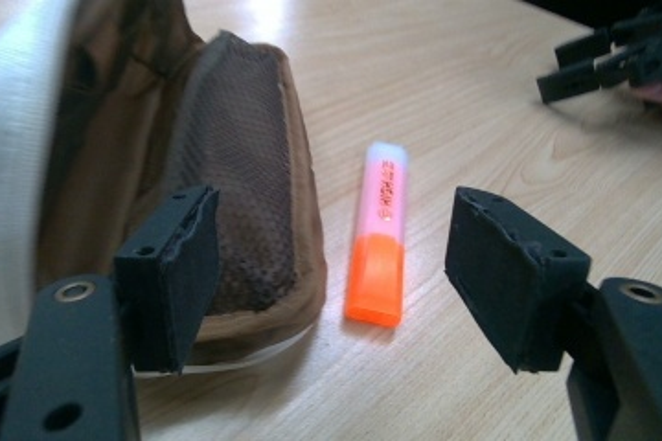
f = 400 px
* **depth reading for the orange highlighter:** 0.175 m.
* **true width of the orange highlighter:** 0.023 m.
